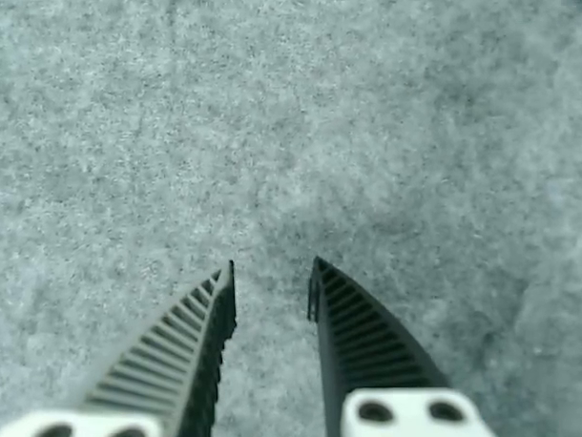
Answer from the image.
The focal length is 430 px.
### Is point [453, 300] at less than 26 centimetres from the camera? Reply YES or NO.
YES

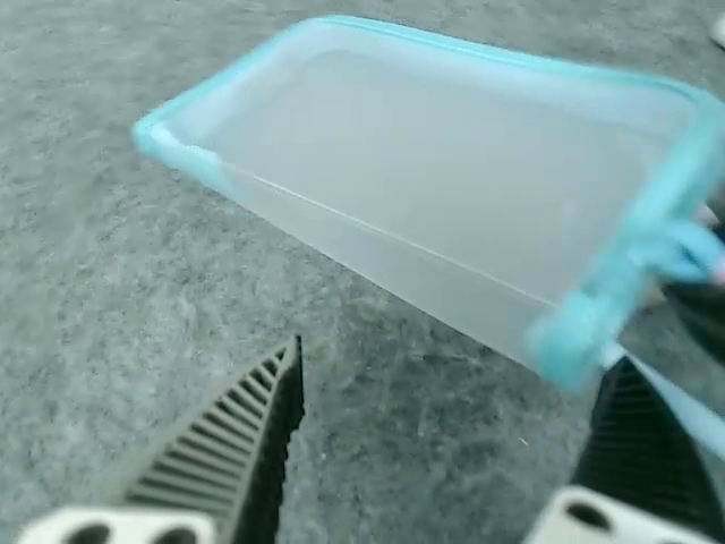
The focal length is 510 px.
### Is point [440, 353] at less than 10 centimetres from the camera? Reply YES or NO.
NO

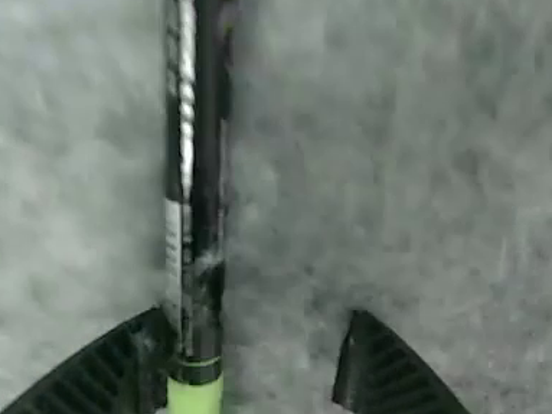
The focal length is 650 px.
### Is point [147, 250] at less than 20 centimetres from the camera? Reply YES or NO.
YES

